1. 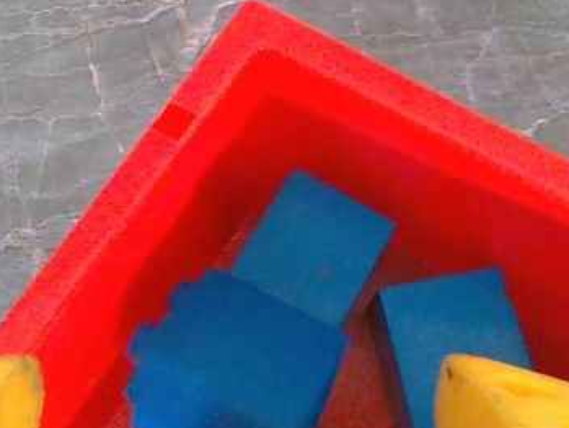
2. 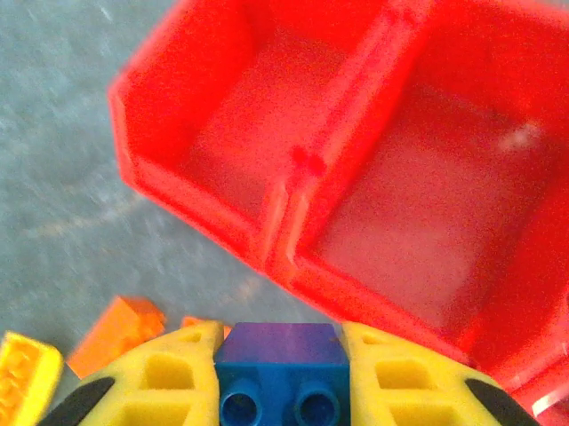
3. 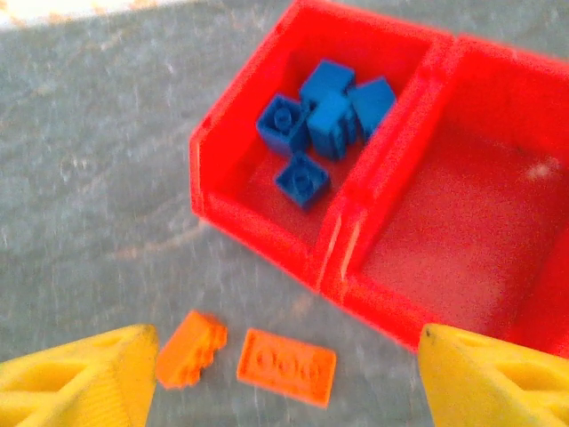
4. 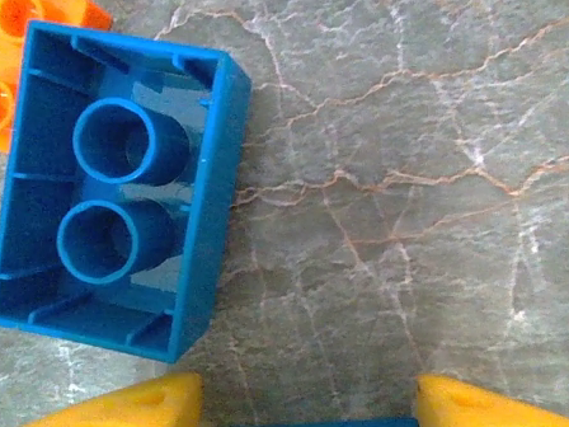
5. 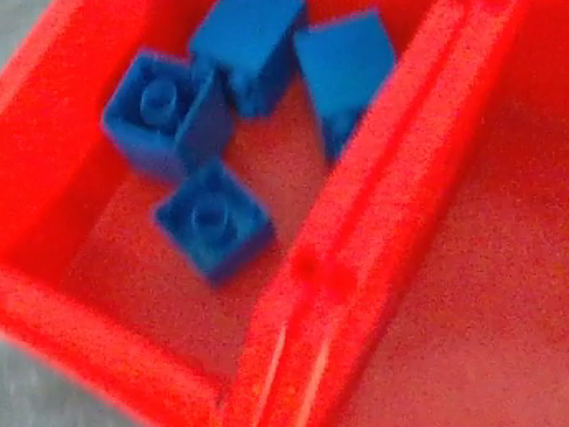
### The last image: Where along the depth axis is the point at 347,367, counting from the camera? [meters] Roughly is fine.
Approx. 0.19 m

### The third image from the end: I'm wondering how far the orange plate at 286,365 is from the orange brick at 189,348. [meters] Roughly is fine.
Approx. 0.07 m

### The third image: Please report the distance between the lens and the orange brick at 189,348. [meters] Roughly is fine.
Approx. 0.23 m

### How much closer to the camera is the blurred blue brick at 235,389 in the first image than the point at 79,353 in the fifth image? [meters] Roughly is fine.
0.06 m

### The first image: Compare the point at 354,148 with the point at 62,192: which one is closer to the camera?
The point at 354,148

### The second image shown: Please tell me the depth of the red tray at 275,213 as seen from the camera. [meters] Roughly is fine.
Approx. 0.17 m

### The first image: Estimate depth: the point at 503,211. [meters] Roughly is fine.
Approx. 0.14 m

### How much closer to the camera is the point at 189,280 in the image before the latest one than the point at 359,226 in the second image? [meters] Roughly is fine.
0.14 m

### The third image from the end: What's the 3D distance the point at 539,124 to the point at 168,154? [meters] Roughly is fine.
Approx. 0.30 m

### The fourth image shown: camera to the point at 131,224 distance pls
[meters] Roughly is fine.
Approx. 0.08 m

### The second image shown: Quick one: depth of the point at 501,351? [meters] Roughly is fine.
Approx. 0.14 m

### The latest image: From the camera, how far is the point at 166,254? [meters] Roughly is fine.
Approx. 0.25 m

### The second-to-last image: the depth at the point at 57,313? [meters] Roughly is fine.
Approx. 0.09 m

